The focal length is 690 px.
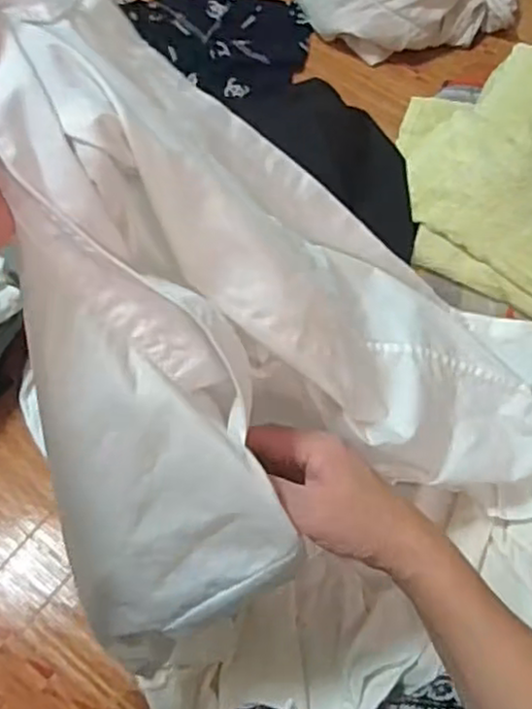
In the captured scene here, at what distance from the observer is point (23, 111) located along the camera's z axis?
300 millimetres

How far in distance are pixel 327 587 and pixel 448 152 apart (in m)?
0.45

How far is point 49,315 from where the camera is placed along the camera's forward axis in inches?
13.68

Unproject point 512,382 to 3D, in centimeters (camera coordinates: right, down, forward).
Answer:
(22.0, 2.3, 59.4)

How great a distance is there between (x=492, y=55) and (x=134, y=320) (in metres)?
0.75

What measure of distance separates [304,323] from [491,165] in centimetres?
37.6

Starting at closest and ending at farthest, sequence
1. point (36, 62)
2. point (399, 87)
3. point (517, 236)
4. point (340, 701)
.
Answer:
point (36, 62) < point (340, 701) < point (517, 236) < point (399, 87)

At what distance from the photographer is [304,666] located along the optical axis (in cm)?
60.8

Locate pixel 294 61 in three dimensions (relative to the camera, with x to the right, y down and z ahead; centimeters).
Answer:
(4.0, -39.2, 89.3)

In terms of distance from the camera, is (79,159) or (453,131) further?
(453,131)

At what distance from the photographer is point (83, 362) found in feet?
1.17

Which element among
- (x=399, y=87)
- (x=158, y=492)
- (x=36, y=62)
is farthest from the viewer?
(x=399, y=87)

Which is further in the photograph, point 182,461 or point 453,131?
point 453,131

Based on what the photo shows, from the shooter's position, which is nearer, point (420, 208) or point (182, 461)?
point (182, 461)

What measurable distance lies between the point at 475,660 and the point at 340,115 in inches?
23.55

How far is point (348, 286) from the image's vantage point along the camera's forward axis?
51.8 cm

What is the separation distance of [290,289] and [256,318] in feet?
0.09

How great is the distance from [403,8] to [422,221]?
1.089 feet

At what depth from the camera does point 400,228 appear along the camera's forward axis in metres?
0.69

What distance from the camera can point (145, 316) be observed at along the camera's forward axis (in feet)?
1.21

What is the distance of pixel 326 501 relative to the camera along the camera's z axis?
16.45 inches

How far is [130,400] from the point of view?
0.37 meters

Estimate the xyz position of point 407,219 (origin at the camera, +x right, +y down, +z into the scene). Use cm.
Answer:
(14.7, -14.2, 69.0)
